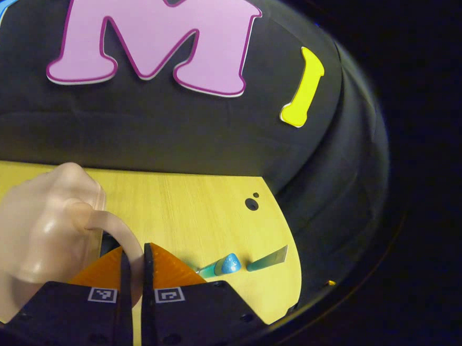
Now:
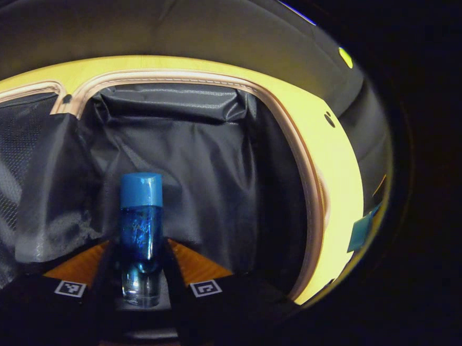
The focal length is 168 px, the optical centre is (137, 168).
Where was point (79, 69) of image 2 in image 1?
[35, 173]
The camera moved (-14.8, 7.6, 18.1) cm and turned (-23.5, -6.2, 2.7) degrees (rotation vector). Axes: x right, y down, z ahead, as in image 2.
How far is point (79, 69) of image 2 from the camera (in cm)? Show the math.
In image 1: (35, 173)
Lens distortion: too large to triangulate
Depth by eye ≈ 28.0 cm
